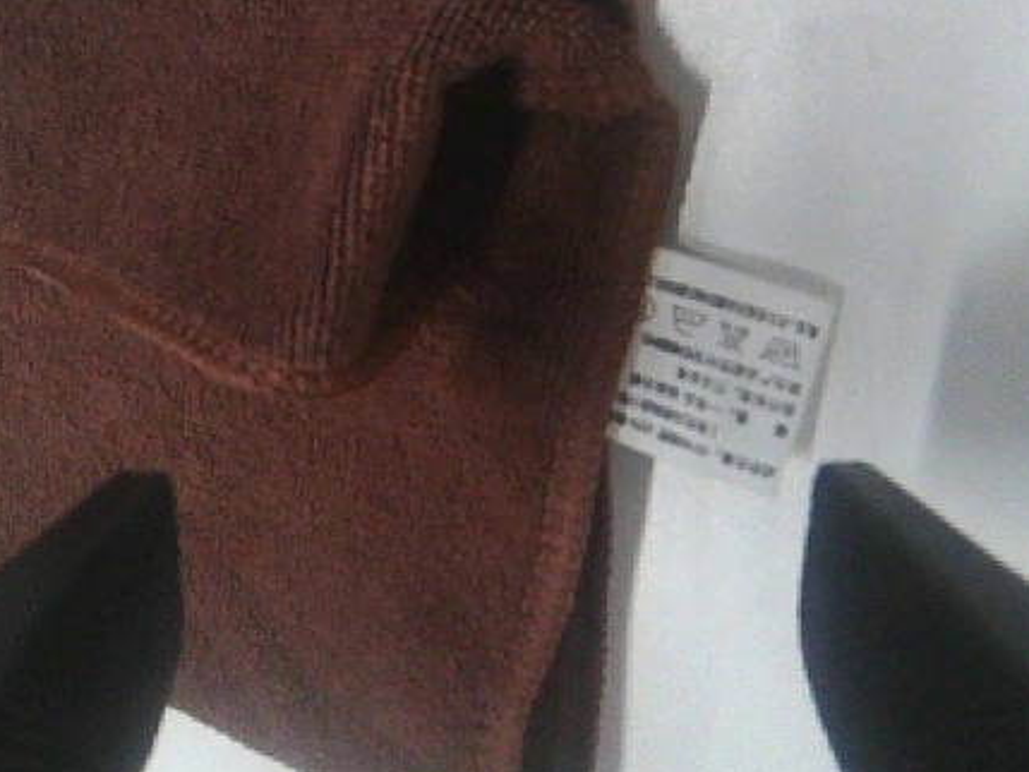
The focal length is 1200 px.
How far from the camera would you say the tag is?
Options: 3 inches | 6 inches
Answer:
6 inches
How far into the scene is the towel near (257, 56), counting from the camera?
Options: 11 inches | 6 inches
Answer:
6 inches
